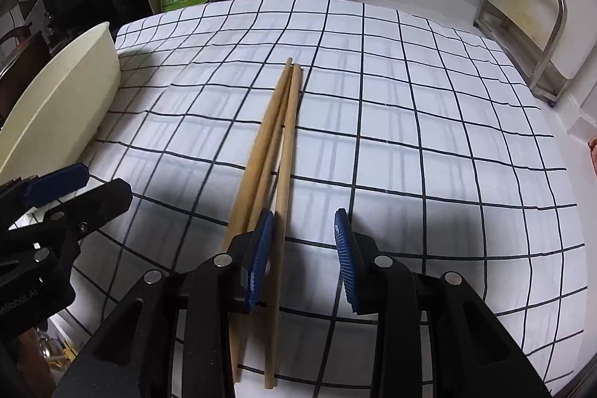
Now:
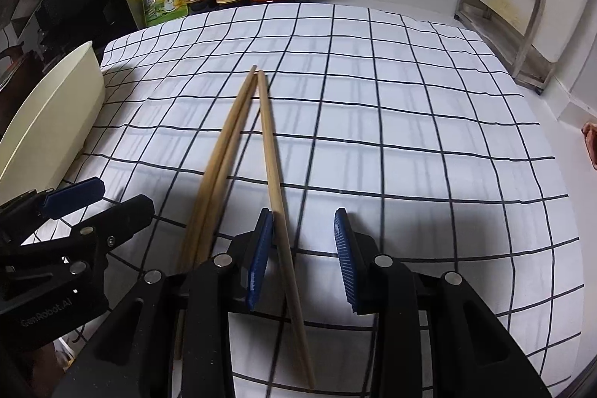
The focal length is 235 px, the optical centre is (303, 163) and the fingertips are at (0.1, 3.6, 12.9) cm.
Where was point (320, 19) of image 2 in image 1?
[350, 17]
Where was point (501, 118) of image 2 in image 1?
[521, 128]
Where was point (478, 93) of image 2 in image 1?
[501, 103]
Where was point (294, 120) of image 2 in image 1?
[337, 118]
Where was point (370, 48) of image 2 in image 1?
[401, 51]
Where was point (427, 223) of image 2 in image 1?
[451, 224]
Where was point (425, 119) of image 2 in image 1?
[457, 125]
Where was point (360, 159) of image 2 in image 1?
[402, 160]
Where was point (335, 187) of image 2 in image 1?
[379, 186]
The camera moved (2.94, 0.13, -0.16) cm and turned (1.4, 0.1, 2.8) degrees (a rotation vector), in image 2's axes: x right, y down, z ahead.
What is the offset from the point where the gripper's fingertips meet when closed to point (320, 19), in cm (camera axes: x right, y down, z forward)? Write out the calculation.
In image 1: (350, 17)
Lens distortion: too large to triangulate
Depth ~ 25.8 cm
Right of the camera ~ 2.1 cm
Down from the camera ~ -18.3 cm
Offset = (right, down, depth) - fingertips = (2.1, -18.3, 25.8) - (0.1, 3.6, 12.9) = (2.0, -21.9, 12.9) cm
Between the fingers? no
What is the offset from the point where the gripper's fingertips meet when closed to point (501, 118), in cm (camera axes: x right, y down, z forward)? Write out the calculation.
In image 1: (521, 128)
Lens distortion: too large to triangulate
Depth ~ 15.8 cm
Right of the camera ~ 18.5 cm
Down from the camera ~ -4.3 cm
Offset = (right, down, depth) - fingertips = (18.5, -4.3, 15.8) - (0.1, 3.6, 12.9) = (18.4, -7.9, 2.9) cm
Between the fingers? no
